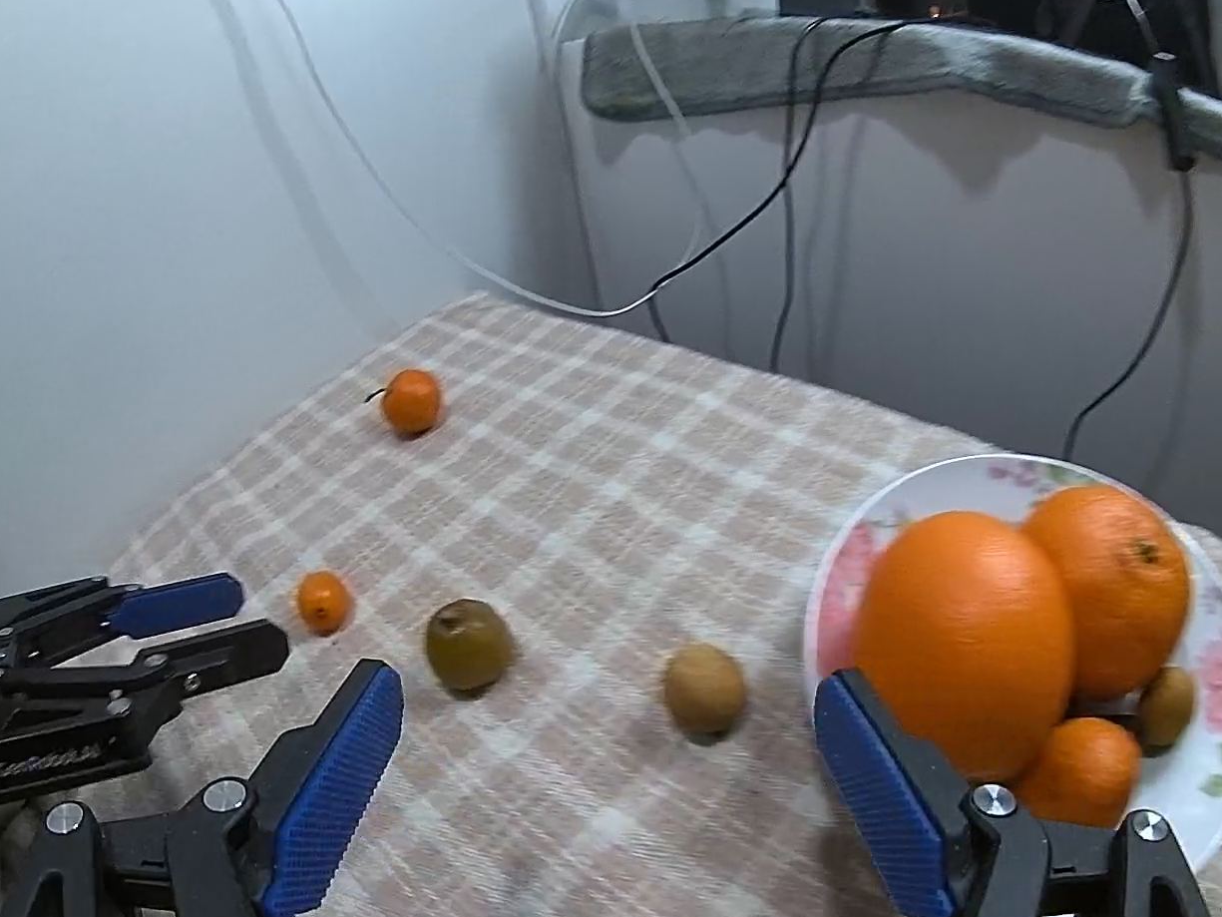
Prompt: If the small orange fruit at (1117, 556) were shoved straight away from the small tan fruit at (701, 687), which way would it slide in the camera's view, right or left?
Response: right

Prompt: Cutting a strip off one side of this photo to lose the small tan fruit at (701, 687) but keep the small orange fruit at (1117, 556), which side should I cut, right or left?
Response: left

